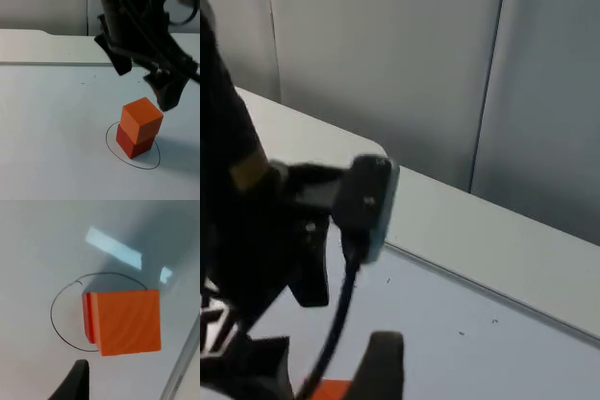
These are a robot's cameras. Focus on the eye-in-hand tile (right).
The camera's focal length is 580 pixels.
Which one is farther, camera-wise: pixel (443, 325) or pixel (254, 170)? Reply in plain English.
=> Pixel (443, 325), it's more distant.
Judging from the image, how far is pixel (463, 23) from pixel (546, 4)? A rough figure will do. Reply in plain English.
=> About 11 centimeters, straight-line.
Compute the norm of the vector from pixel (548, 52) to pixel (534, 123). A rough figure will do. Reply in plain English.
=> roughly 10 centimeters
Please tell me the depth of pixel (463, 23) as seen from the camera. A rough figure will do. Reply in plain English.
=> Somewhere near 78 centimeters.
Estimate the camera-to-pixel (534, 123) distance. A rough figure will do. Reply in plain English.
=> Its depth is about 81 centimeters.
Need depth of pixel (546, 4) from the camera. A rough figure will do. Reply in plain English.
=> 71 centimeters or so.
